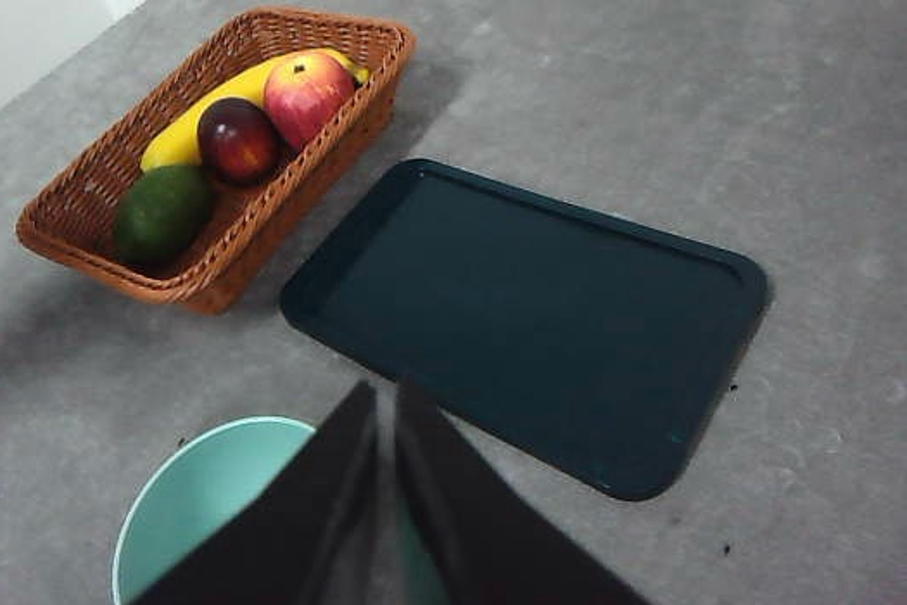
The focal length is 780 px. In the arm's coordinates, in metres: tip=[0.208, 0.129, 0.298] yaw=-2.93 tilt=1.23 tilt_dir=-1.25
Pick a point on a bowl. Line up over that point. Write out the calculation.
Bowl: at (204, 507)
Going straight down, the gripper lands: below the image
Offset right in the image ~ -0.167 m
Offset up in the image ~ 0.132 m
Image right, in the arm's axes = (cos(yaw), sin(yaw)) = (cos(-2.93), sin(-2.93)) = (-0.978, -0.210)
Image up, in the arm's axes = (-sin(yaw), cos(yaw)) = (0.210, -0.978)
Move = offset right * image right + offset up * image up = -0.167 * (-0.978, -0.210) + 0.132 * (0.210, -0.978) = (0.191, -0.094) m
New position = tip + move = (0.208, 0.129) + (0.191, -0.094) = (0.399, 0.035) m
Length of the move = sqrt(0.191**2 + (-0.094)**2) = 0.213 m
Already lined up (within 0.02 m)? 0.213 >= 0.02, so no
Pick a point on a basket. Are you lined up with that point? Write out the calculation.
Basket: at (268, 218)
Going straight down, the gripper lands: below the image
Offset right in the image ~ -0.137 m
Offset up in the image ~ 0.306 m
Image right, in the arm's axes = (cos(yaw), sin(yaw)) = (cos(-2.93), sin(-2.93)) = (-0.978, -0.210)
Image up, in the arm's axes = (-sin(yaw), cos(yaw)) = (0.210, -0.978)
Move = offset right * image right + offset up * image up = -0.137 * (-0.978, -0.210) + 0.306 * (0.210, -0.978) = (0.198, -0.270) m
New position = tip + move = (0.208, 0.129) + (0.198, -0.270) = (0.406, -0.141) m
Length of the move = sqrt(0.198**2 + (-0.270)**2) = 0.335 m
Lined up (within 0.02 m)? 0.335 >= 0.02, so no
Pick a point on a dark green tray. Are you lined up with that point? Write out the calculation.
Dark green tray: at (532, 315)
Going straight down, the gripper lands: below the image
Offset right in the image ~ 0.016 m
Offset up in the image ~ 0.236 m
Image right, in the arm's axes = (cos(yaw), sin(yaw)) = (cos(-2.93), sin(-2.93)) = (-0.978, -0.210)
Image up, in the arm's axes = (-sin(yaw), cos(yaw)) = (0.210, -0.978)
Move = offset right * image right + offset up * image up = 0.016 * (-0.978, -0.210) + 0.236 * (0.210, -0.978) = (0.034, -0.234) m
New position = tip + move = (0.208, 0.129) + (0.034, -0.234) = (0.242, -0.105) m
Length of the move = sqrt(0.034**2 + (-0.234)**2) = 0.236 m
Lined up (within 0.02 m)? 0.236 >= 0.02, so no
